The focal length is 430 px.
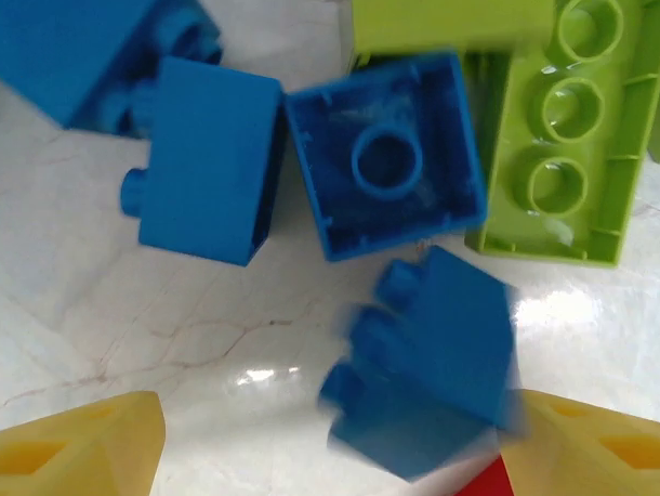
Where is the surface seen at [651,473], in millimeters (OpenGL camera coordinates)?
(45, -31, -59)

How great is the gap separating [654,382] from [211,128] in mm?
128

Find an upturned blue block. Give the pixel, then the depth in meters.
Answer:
(386, 165), 0.083 meters

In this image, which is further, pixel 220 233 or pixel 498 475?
pixel 498 475

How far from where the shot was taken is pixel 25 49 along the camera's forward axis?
0.07m

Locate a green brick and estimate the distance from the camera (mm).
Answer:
(554,154), 93 mm

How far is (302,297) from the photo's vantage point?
10.6 centimetres

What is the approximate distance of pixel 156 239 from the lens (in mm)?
72

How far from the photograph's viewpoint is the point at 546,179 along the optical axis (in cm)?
9.4

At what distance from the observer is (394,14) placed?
6.6 cm

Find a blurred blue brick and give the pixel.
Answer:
(423,365)

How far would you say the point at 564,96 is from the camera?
0.297 feet

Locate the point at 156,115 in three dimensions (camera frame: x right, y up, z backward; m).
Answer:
(-0.028, 0.021, -0.068)

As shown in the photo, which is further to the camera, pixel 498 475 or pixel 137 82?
pixel 498 475

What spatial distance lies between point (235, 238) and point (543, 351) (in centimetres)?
8.7

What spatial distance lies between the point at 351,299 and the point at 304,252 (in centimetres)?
1.7

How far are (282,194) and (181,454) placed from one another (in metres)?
0.07

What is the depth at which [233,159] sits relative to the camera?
0.07 m

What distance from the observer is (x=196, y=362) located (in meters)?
0.11

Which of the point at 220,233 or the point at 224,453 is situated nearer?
the point at 220,233
